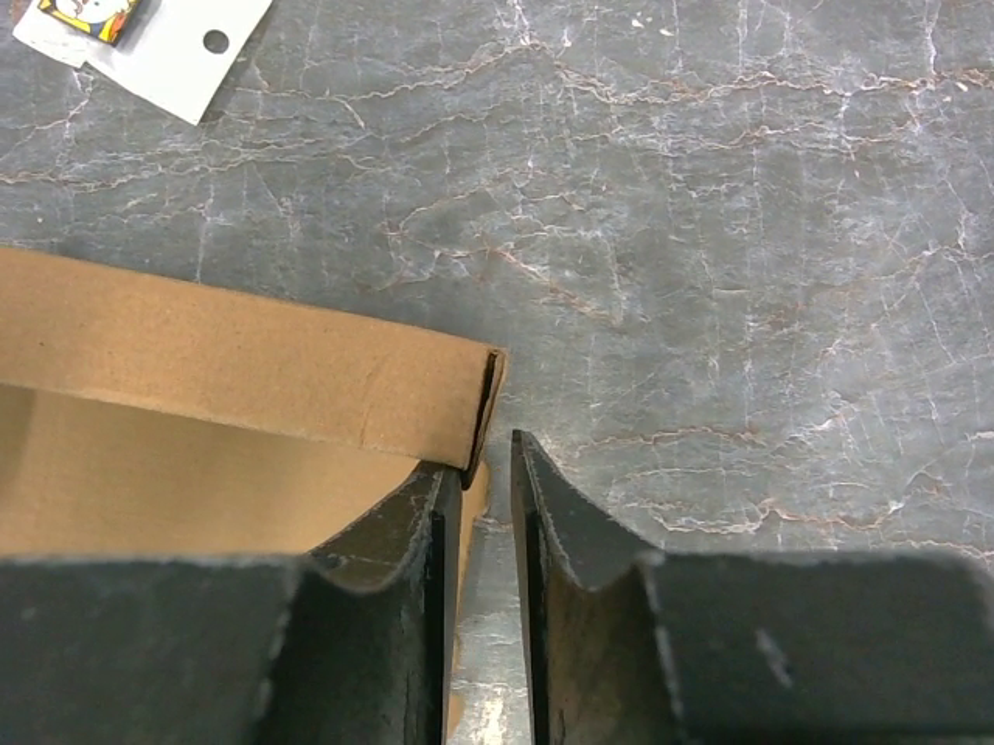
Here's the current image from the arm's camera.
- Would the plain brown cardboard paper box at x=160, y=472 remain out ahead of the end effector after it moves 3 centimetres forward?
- No.
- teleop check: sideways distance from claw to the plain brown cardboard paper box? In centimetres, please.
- Left 10.2 centimetres.
